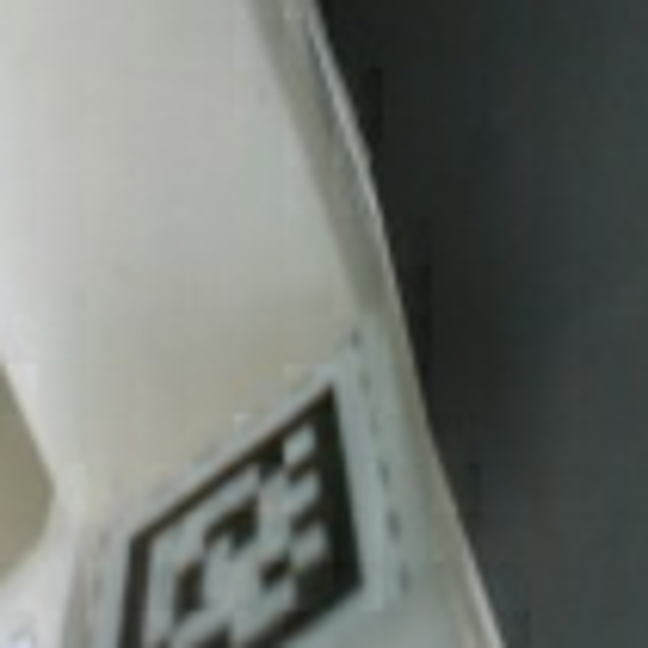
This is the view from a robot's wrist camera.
The camera sees the spot at (138,151) at a depth of 9 cm.
Along the camera's viewing axis, the spot at (151,379) is 9 cm out.
In camera coordinates, the spot at (527,200) has a depth of 20 cm.
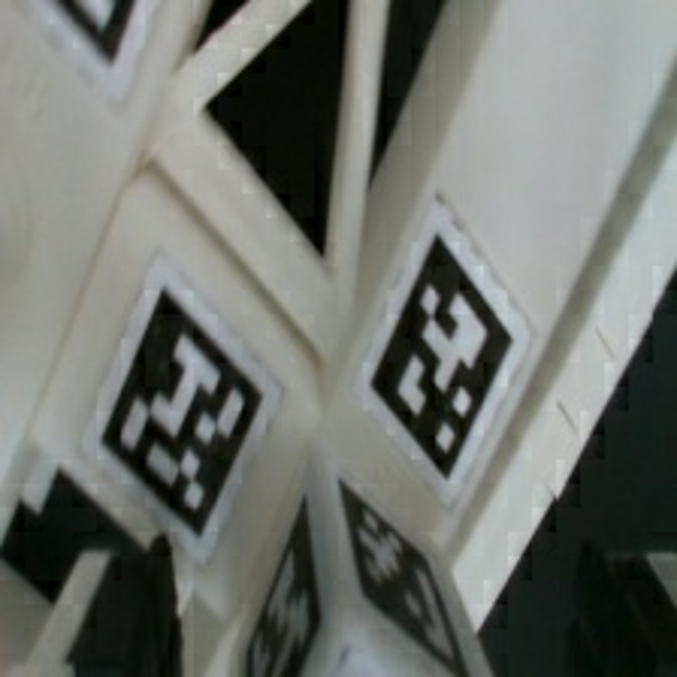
The camera sees the spot at (605,243) at a depth of 18 cm.
Along the camera's viewing axis, the spot at (152,506) is 9 cm out.
In camera coordinates, the spot at (312,554) has a depth of 7 cm.
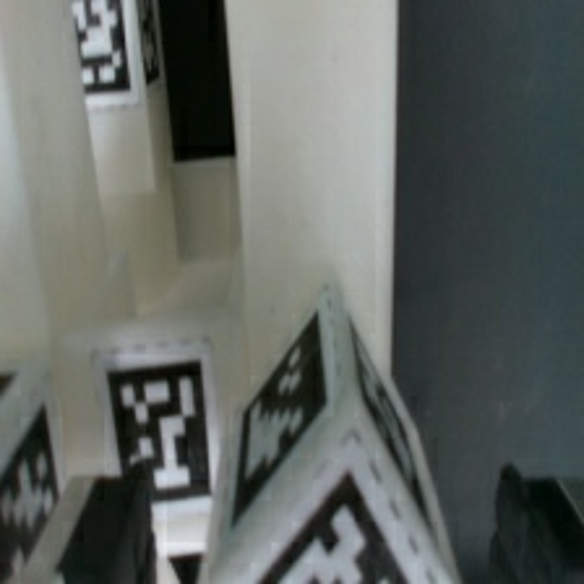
The camera sees the spot at (262,40) at a depth of 8 cm.
Along the camera's viewing axis, the spot at (50,355) is 9 cm out.
In camera coordinates, the spot at (246,123) has a depth of 8 cm.
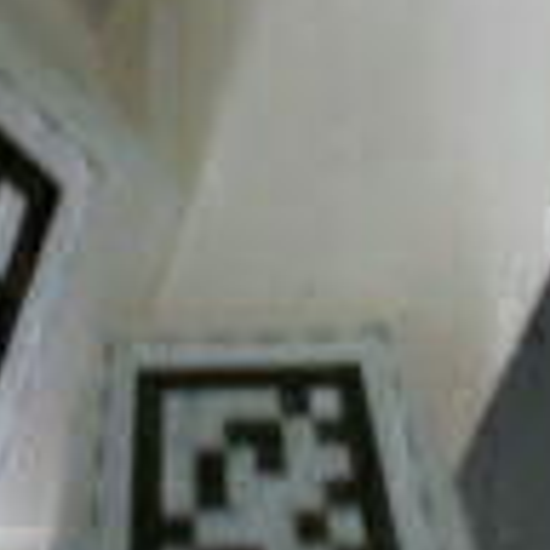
The camera sees the spot at (260,214) at a depth of 8 cm.
Along the camera's viewing axis, the spot at (254,60) is 8 cm out.
In camera coordinates, the spot at (426,37) has a depth of 8 cm.
